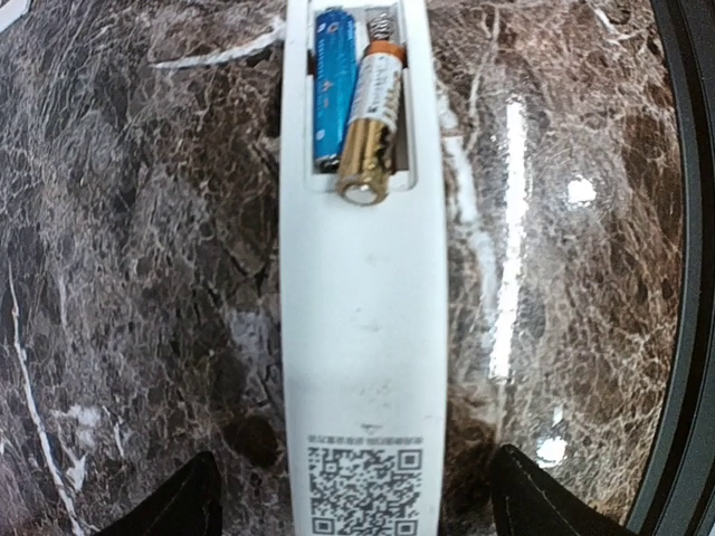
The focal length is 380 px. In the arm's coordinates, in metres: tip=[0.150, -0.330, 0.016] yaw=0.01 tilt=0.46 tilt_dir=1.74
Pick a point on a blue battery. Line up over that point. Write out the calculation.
Blue battery: pixel (336, 64)
Going straight down, the gripper lands at: (357, 472)
Error right in the picture ~ -0.002 m
Error up in the picture ~ 0.102 m
Picture right, in the arm's axes = (cos(yaw), sin(yaw)) = (cos(0.01), sin(0.01)) = (1.000, 0.010)
Picture up, in the arm's axes = (-sin(yaw), cos(yaw)) = (-0.010, 1.000)
Move = error right * picture right + error up * picture up = -0.002 * (1.000, 0.010) + 0.102 * (-0.010, 1.000) = (-0.003, 0.102) m
Target = tip + move = (0.150, -0.330) + (-0.003, 0.102) = (0.147, -0.228) m
Length of the move = sqrt((-0.003)**2 + 0.102**2) = 0.102 m
Already lined up (within 0.02 m)? 0.102 >= 0.02, so no
